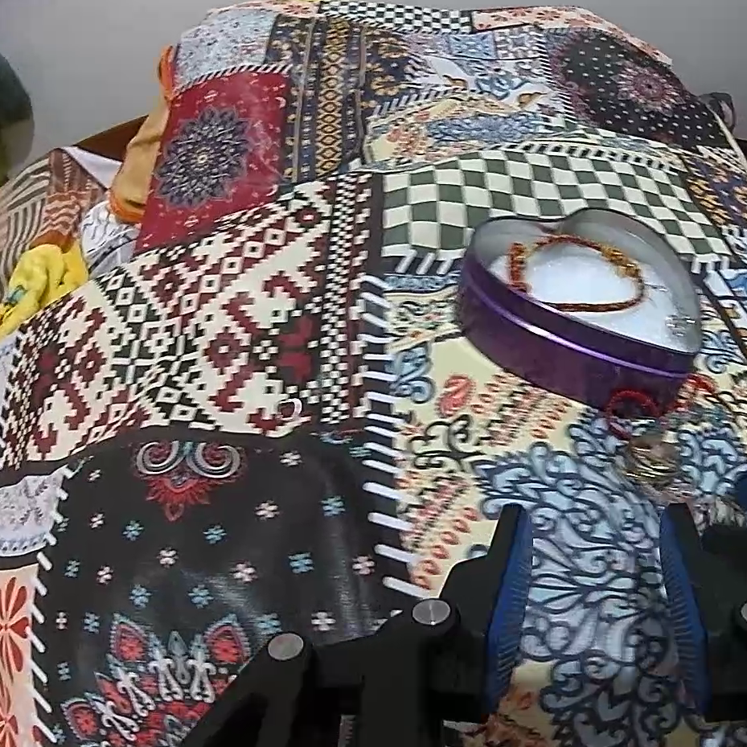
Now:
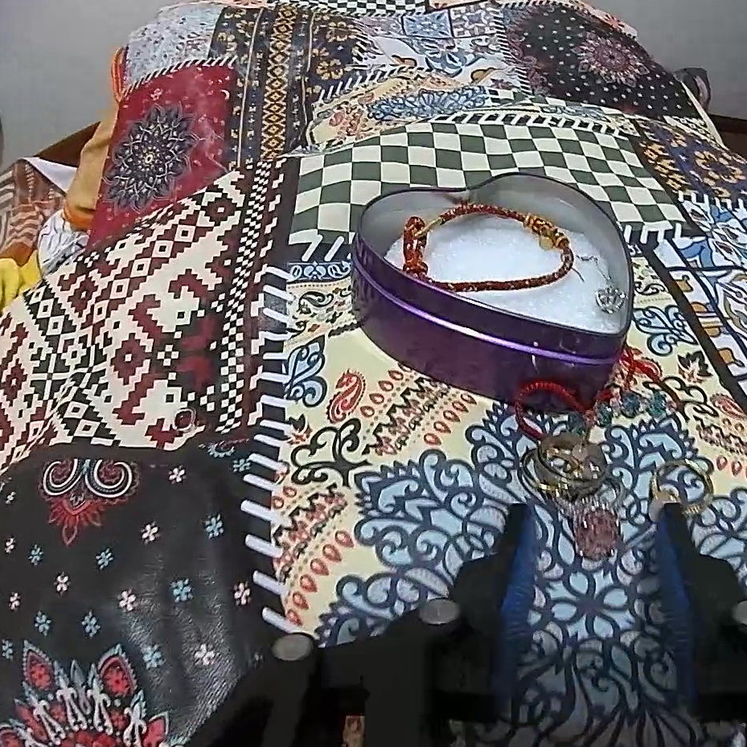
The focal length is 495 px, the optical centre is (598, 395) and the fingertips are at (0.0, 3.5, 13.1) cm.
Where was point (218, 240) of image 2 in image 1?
[309, 246]
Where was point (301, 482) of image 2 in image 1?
[422, 467]
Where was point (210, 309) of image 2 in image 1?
[306, 310]
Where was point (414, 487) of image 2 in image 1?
[525, 473]
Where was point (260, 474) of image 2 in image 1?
[381, 460]
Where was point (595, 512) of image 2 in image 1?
[676, 498]
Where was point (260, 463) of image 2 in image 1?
[378, 450]
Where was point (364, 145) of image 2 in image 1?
[445, 168]
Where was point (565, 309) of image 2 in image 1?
[644, 330]
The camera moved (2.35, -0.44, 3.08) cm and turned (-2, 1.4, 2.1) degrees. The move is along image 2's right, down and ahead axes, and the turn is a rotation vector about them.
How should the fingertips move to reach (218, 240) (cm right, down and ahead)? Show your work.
In image 1: (309, 246)
Lens distortion: too large to triangulate
Depth by eye ≈ 16.6 cm
Right of the camera ≈ -17.1 cm
Down from the camera ≈ -7.0 cm
From the fingertips = (right, down, depth) - fingertips = (-17.1, -7.0, 16.6) - (0.0, 3.5, 13.1) = (-17.1, -10.5, 3.5) cm
Between the fingers? no
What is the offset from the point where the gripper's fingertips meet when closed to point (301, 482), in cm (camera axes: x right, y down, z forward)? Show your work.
In image 1: (422, 467)
Lens distortion: too large to triangulate
Depth by eye ≈ 11.9 cm
Right of the camera ≈ -8.3 cm
Down from the camera ≈ 2.4 cm
From the fingertips = (right, down, depth) - fingertips = (-8.3, 2.4, 11.9) - (0.0, 3.5, 13.1) = (-8.3, -1.1, -1.2) cm
Between the fingers? no
